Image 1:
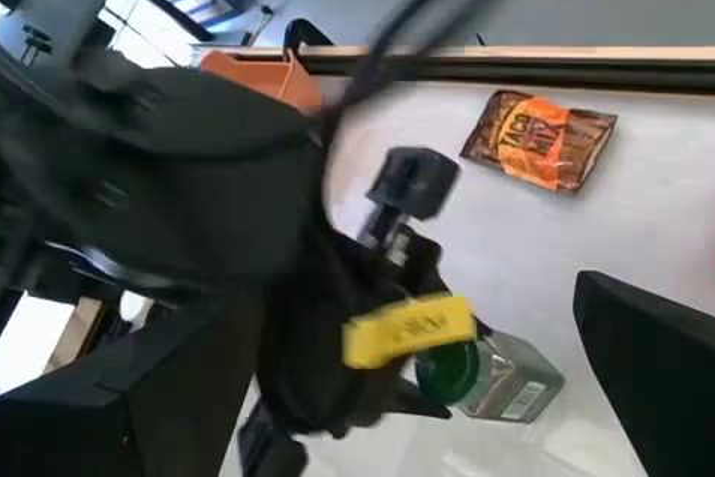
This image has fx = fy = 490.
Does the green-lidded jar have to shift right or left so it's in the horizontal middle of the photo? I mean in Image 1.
left
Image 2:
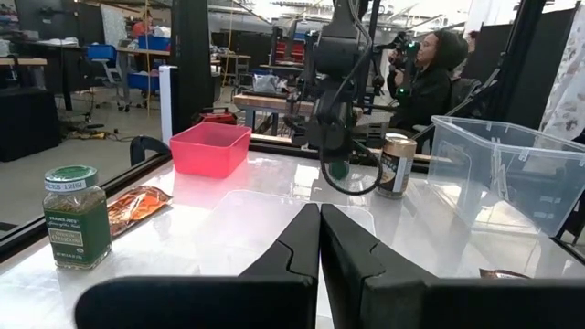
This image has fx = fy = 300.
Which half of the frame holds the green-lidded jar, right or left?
left
